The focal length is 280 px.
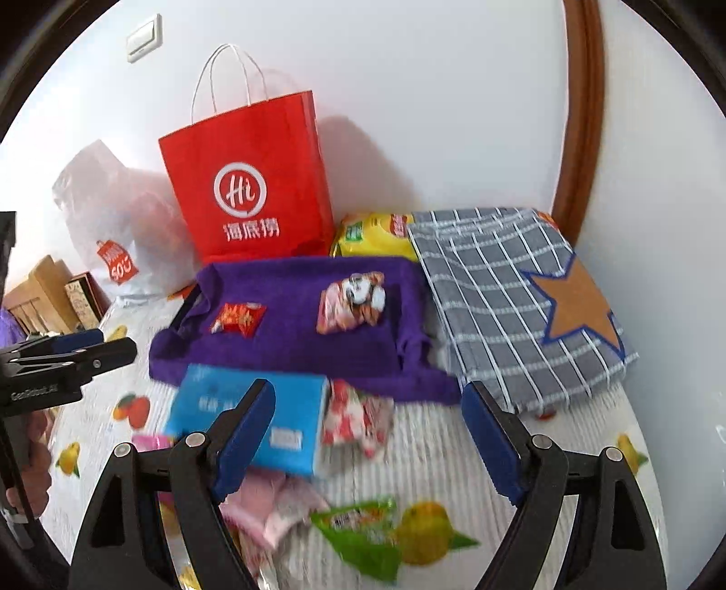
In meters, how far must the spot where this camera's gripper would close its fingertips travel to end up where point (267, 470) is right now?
0.153

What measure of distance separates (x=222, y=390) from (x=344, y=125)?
41.7 cm

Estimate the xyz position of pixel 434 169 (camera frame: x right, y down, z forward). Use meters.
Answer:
(0.115, -0.245, 0.437)

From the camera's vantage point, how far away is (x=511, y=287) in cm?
35.0

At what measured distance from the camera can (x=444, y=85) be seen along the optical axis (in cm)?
33.2

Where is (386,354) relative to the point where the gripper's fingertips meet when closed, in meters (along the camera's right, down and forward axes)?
(0.018, 0.014, 0.177)

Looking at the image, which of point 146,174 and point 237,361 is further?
point 146,174

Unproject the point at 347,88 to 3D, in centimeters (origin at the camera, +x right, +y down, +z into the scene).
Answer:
(-3.3, -34.7, 34.0)

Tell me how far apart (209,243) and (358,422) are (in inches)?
14.33

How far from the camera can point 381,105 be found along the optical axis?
0.362 meters

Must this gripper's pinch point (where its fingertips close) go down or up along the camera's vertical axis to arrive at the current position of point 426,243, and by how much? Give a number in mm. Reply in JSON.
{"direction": "up", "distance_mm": 124}

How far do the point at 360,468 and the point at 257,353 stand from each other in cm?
18.6

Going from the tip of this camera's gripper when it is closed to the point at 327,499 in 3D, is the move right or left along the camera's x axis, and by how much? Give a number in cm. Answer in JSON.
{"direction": "left", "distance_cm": 3.7}

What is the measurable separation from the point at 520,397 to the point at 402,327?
0.146 metres

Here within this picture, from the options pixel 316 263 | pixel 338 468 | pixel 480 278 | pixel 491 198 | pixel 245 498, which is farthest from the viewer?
pixel 491 198

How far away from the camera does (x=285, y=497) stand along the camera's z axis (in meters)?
0.190

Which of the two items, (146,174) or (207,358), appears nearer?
(207,358)

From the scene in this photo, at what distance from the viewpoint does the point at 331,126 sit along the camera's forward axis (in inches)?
15.07

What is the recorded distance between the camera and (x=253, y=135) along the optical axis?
27.9 cm

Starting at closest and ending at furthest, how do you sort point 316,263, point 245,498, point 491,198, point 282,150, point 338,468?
point 245,498
point 338,468
point 282,150
point 316,263
point 491,198

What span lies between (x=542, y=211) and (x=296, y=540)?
26.20 inches

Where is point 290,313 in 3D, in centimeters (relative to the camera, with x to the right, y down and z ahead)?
(-10.6, 0.6, 36.9)

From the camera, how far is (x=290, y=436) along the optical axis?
194mm

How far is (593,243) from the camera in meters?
0.406

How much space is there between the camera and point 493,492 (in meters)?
0.195

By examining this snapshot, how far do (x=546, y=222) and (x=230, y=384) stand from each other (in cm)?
49.3

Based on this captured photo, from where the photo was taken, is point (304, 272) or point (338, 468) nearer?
point (338, 468)
